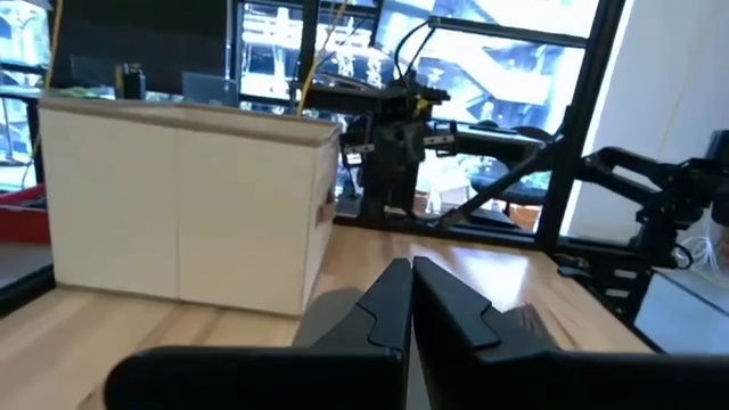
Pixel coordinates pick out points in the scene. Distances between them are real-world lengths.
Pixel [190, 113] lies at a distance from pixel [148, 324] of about 33.9 cm.
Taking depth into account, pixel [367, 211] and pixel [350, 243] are 9.6 cm apart.
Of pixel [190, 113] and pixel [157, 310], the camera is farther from pixel [190, 113].
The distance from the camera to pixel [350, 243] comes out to 72.1 cm.
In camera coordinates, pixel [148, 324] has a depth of 37.7 cm.
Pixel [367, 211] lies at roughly 78.7 cm from the camera.
